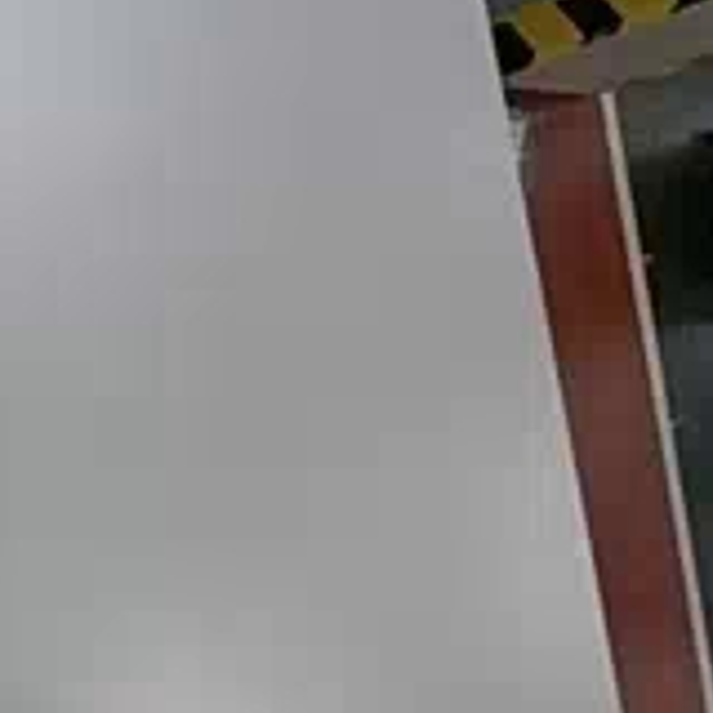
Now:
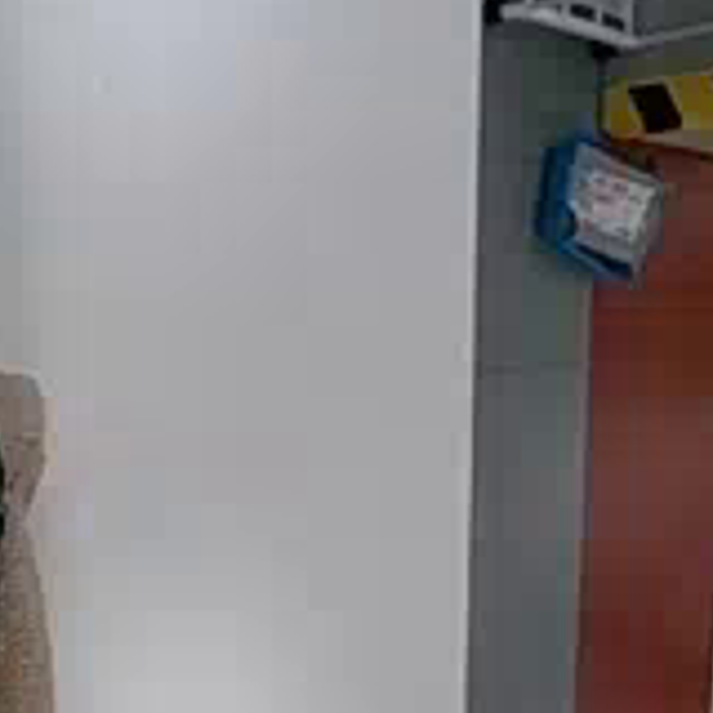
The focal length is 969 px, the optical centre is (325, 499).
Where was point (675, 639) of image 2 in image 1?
[645, 568]
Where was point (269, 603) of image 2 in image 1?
[392, 376]
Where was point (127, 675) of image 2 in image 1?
[274, 452]
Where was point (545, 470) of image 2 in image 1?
hidden
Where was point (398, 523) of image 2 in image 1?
[486, 296]
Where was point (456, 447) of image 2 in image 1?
[517, 217]
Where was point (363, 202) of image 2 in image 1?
out of view
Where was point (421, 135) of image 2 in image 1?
out of view
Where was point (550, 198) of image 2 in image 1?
hidden
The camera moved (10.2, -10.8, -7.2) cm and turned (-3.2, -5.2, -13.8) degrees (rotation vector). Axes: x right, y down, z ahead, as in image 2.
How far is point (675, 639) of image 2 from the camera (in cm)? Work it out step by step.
In image 1: (645, 568)
Lens distortion: small
Corrected for the turn = (645, 568) rotated by (3.2, 5.2, 13.8) degrees = (723, 603)
Disparity in x = 723 - 675 = 48 px
Pixels from centre = 723 - 325 = 398 px
Depth = (focal length · move right - pixels from centre · move ahead) / disparity = (969 · 10.2 - 398 · (-7.2)) / 48 = (9883.8 - (-2865.6)) / 48 = 12749.4 / 48 = 265.6 cm
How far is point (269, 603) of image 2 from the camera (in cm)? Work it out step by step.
In image 1: (392, 376)
Lens distortion: small
Corrected for the turn = (392, 376) rotated by (3.2, 5.2, 13.8) degrees = (516, 350)
Disparity in y = 350 - 603 = -253 px
Pixels from centre = 350 - 499 = -149 px
Depth = (focal length · move down - pixels from centre · move ahead) / disparity = (969 · (-10.8) - (-149) · (-7.2)) / (-253) = (-10465.2 - 1072.8) / (-253) = -11538 / (-253) = 45.6 cm
